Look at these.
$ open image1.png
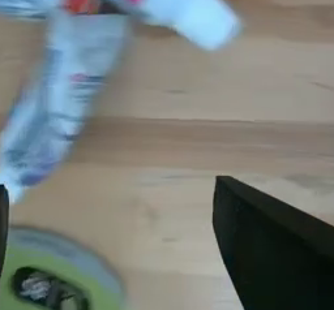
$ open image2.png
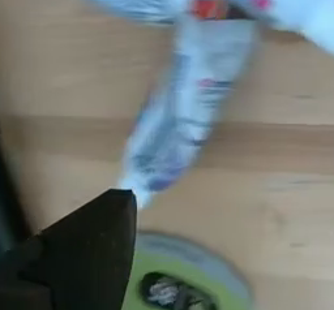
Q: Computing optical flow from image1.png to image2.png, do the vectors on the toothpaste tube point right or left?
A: right
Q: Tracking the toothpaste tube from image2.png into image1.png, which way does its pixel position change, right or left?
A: left
